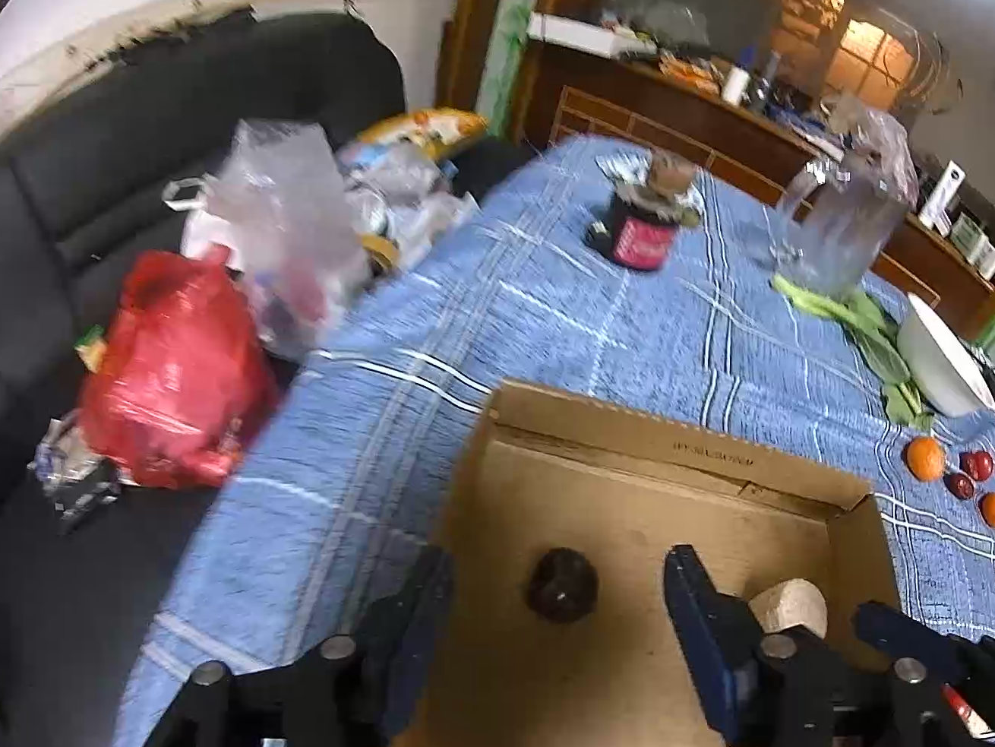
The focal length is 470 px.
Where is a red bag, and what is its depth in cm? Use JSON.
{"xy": [175, 370], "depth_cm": 36.0}
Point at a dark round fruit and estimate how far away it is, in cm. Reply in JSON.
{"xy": [562, 584], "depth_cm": 15.6}
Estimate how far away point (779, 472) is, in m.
0.20
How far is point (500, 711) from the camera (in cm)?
14.1
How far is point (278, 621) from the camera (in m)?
0.13
